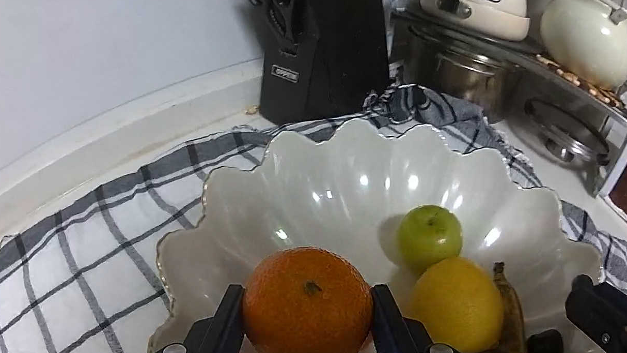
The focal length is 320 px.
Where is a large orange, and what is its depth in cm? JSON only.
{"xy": [306, 304], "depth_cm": 9.4}
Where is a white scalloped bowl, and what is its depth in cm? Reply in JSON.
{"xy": [341, 194], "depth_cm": 25.0}
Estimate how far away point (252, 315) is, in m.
0.097
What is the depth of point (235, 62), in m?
0.368
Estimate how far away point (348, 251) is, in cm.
23.8
